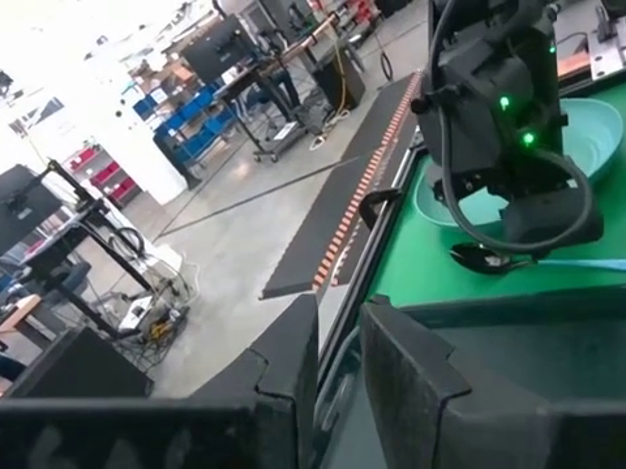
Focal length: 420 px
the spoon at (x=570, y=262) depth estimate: 41.6 cm
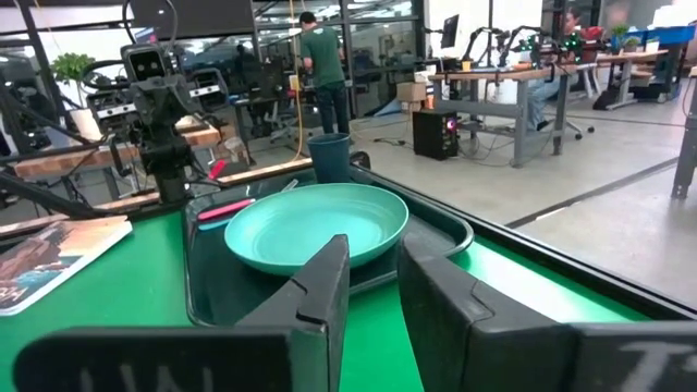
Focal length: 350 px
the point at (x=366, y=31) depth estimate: 539.5 cm
